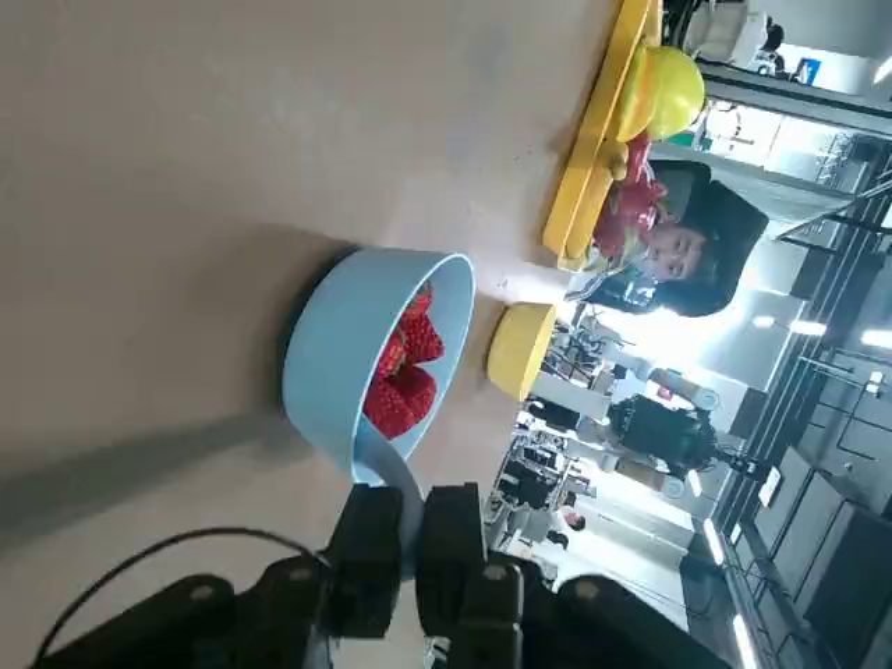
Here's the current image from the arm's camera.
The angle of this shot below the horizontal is 17 degrees.
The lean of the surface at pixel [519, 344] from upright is 15 degrees.
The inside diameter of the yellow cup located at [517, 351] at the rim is 109 millimeters.
